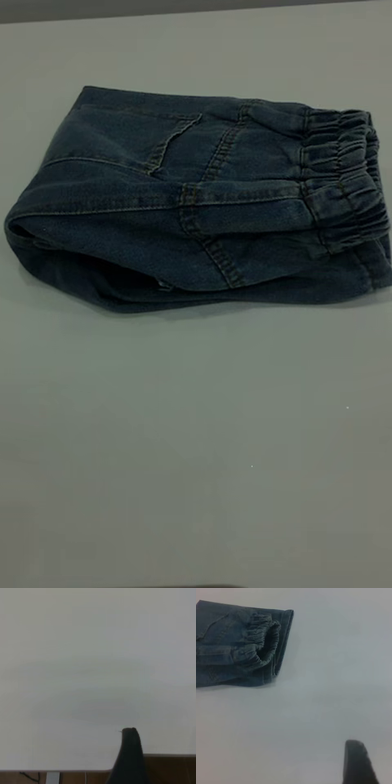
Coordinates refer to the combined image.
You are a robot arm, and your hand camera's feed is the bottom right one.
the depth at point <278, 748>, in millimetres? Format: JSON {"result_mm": 441}
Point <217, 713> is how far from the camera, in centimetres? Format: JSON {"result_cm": 49.7}
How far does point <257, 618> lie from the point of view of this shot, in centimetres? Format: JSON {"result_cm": 55.5}
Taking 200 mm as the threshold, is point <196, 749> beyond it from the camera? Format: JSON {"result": true}
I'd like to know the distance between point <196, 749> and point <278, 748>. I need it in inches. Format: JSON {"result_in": 5.5}
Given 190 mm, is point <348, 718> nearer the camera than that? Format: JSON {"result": false}
